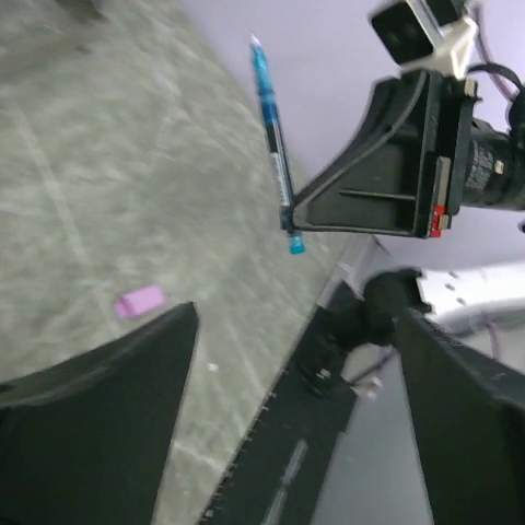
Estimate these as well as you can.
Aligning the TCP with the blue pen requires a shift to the left.
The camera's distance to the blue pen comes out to 223 mm.
